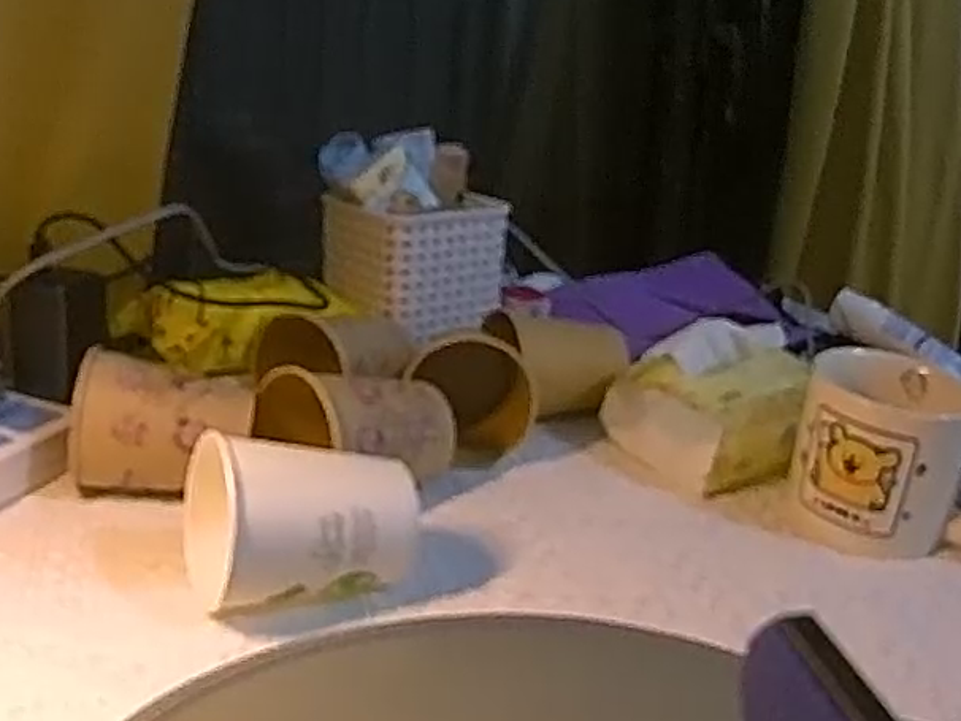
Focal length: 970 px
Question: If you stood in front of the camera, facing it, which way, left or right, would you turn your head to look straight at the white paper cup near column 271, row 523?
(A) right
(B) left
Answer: A

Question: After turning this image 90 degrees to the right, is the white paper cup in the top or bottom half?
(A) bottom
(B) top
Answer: B

